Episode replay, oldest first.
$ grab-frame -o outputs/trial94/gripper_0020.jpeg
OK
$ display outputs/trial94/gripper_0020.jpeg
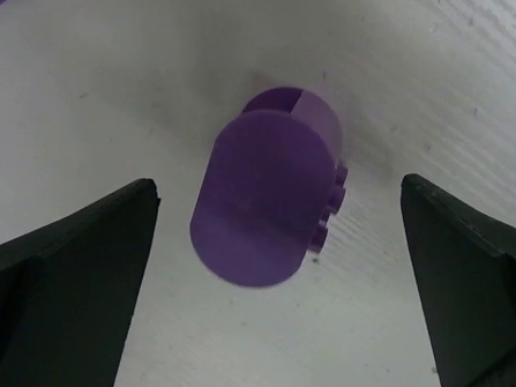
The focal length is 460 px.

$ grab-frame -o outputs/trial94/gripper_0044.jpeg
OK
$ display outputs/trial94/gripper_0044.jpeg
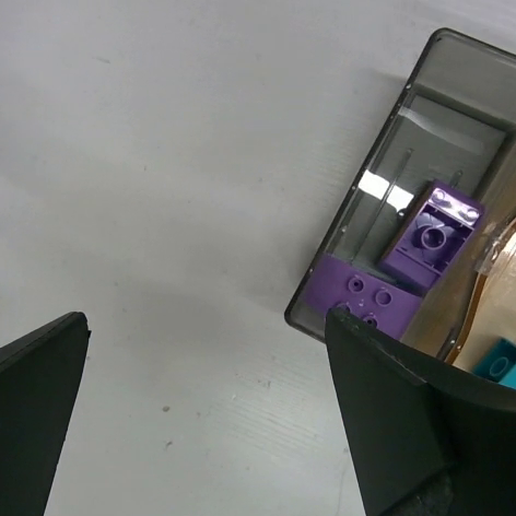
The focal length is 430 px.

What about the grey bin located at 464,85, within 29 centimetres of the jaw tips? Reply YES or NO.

YES

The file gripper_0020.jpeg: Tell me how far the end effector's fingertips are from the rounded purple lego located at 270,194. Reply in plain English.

The gap from the gripper tips to the rounded purple lego located at 270,194 is around 1.3 centimetres.

